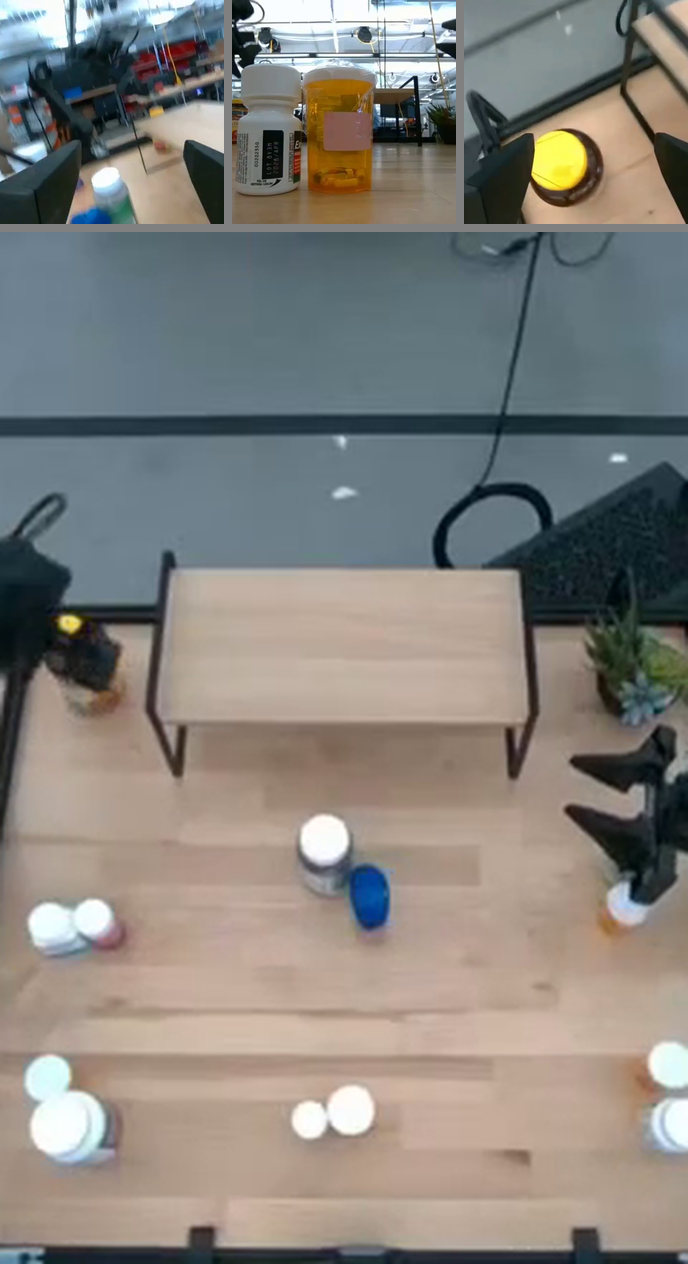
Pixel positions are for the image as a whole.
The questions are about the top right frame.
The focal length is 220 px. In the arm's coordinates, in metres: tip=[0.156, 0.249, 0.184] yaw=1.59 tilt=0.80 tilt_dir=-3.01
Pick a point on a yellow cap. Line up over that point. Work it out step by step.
Yellow cap: pixel (560, 165)
Going straight down, the gripper lands at: (600, 171)
Error right in the image ≈ -0.029 m
Error up in the image ≈ 0.000 m
Image right, in the arm's axes = (cos(yaw), sin(yaw)) = (cos(1.59), sin(1.59)) = (-0.019, 1.000)
Image up, in the arm's axes = (-sin(yaw), cos(yaw)) = (-1.000, -0.019)
Move = error right · image right + error up · image up = -0.029 · (-0.019, 1.000) + 0.000 · (-1.000, -0.019) = (0.001, -0.029) m
New position = tip + move = (0.156, 0.249) + (0.001, -0.029) = (0.157, 0.220) m
Distance to move = √(0.001² + (-0.029)²) = 0.029 m
Lined up to begin with (within 0.02 m)? 0.029 ≥ 0.02, so no
